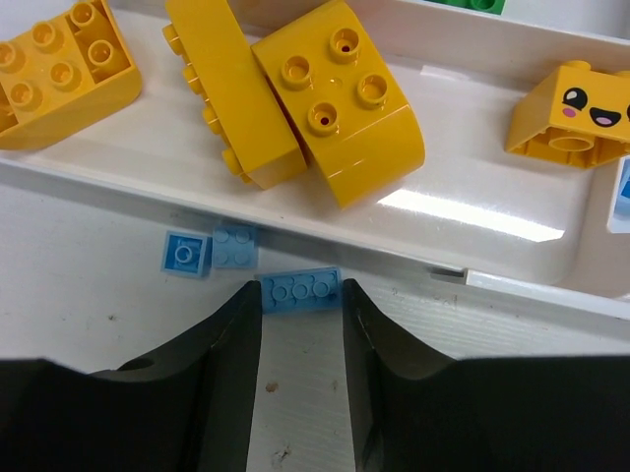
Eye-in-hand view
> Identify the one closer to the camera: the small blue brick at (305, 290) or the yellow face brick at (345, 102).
The yellow face brick is closer to the camera.
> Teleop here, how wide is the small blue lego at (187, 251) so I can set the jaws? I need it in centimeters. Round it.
My estimate is 2 cm.
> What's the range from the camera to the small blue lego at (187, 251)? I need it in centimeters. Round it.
Close to 15 cm.
